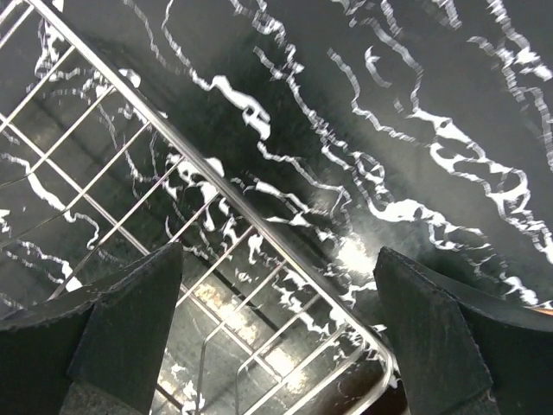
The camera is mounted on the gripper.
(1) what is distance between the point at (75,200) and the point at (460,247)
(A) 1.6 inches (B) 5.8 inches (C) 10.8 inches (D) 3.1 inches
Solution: C
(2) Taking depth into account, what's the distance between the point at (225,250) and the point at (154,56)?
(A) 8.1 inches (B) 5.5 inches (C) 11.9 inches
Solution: B
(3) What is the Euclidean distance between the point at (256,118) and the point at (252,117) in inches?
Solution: 0.1 inches
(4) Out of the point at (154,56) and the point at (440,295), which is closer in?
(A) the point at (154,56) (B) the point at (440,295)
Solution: B
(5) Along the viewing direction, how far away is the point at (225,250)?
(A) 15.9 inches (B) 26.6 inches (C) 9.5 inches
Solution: C
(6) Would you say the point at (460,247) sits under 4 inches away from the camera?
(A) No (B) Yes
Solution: A
